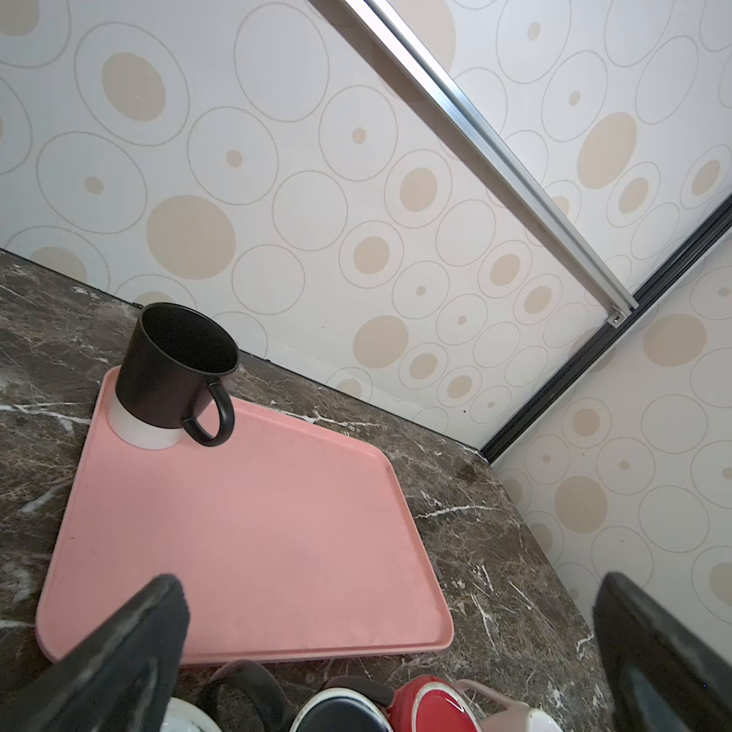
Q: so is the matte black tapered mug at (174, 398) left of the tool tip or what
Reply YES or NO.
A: YES
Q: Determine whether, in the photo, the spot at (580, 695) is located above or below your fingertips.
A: The spot at (580, 695) appears below the fingertips in the photo.
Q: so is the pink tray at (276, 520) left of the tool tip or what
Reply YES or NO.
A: YES
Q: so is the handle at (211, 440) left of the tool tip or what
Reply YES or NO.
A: YES
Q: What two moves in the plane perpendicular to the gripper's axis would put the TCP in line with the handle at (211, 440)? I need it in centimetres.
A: The sideways and vertical offset from the gripper's axis to the handle at (211, 440) is 15.3 cm to the left and 12.8 cm down.
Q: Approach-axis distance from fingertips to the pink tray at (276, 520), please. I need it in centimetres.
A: About 23.9 cm, forward only.
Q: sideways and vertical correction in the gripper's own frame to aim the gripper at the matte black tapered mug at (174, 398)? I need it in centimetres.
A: The gripper should go 17.8 cm to the left and 8.9 cm down.
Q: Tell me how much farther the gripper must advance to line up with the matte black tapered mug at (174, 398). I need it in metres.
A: 0.232 m.
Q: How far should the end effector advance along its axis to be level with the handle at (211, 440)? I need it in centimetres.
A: About 22.9 cm.
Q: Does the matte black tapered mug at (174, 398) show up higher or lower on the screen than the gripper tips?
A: The matte black tapered mug at (174, 398) is higher in the image.
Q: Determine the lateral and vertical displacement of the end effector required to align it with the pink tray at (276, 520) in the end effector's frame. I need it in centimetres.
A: The sideways and vertical offset from the gripper's axis to the pink tray at (276, 520) is 11.1 cm to the left and 22.7 cm down.
